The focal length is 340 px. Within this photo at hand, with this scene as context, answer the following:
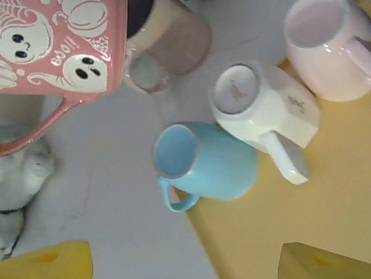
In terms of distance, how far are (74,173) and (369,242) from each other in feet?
1.530

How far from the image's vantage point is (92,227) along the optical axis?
54.4 centimetres

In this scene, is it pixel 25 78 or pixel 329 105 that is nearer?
pixel 25 78

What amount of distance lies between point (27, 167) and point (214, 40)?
0.390m

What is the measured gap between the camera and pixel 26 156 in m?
0.601

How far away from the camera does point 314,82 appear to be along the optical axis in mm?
320

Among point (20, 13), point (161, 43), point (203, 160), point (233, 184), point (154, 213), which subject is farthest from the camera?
point (154, 213)

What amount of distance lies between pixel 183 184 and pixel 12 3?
218mm

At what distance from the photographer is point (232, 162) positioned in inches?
13.87

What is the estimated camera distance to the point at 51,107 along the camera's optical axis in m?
0.697

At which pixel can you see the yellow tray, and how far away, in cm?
[356, 189], 32.7 cm

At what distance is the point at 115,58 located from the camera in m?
0.188

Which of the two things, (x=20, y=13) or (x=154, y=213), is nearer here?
(x=20, y=13)

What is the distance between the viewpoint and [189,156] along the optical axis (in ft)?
1.066

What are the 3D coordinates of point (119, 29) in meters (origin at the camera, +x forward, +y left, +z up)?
(0.184, 0.036, 0.059)

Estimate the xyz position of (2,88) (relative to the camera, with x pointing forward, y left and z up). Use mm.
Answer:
(191, 104, 29)

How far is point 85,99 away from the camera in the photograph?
0.691 ft

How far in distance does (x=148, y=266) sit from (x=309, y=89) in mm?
304
